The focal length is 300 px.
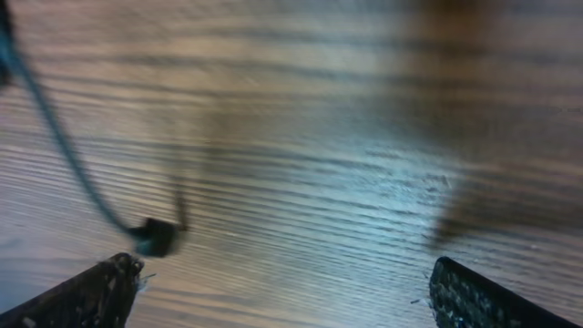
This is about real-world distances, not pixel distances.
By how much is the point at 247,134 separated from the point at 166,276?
0.380 ft

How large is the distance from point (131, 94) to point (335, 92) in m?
0.077

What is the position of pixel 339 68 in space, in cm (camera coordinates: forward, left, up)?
(8.2, -1.4, 2.6)

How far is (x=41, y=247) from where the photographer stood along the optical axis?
20.7cm

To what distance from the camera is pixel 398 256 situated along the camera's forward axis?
0.356 ft

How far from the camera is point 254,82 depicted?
0.304ft

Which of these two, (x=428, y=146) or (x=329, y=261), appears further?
(x=329, y=261)

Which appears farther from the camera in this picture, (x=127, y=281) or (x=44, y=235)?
(x=44, y=235)

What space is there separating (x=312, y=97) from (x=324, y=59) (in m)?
0.012

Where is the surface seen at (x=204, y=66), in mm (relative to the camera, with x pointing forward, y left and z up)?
(95, 27, 31)

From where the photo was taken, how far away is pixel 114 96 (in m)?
0.114

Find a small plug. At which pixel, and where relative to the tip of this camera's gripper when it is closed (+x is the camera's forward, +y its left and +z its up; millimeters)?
(157, 238), offset (59, 69, -5)

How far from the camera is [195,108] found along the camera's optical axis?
0.105 metres

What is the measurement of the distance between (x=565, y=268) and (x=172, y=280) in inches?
6.90

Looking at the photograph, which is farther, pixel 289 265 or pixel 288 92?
pixel 289 265

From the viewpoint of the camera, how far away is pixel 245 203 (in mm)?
120

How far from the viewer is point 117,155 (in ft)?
0.430

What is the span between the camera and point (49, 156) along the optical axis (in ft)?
0.487
